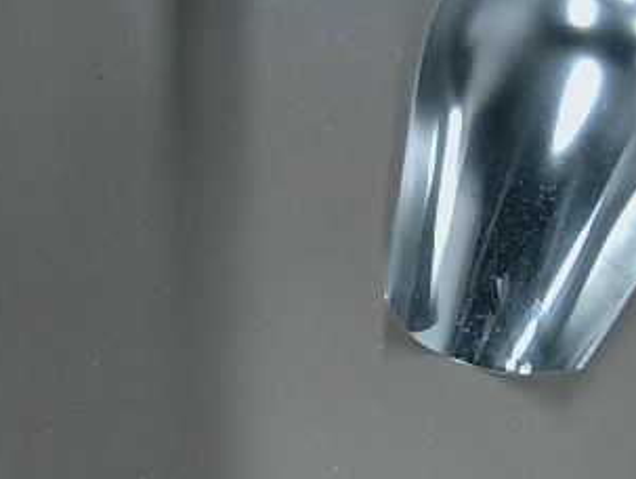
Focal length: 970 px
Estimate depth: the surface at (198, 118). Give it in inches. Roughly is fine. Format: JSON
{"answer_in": 13}
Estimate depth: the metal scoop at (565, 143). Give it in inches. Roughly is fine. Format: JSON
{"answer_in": 12}
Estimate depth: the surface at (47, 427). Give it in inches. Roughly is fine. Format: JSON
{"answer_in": 13}
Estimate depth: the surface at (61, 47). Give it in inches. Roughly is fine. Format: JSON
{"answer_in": 13}
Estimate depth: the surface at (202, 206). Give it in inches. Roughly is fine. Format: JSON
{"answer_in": 13}
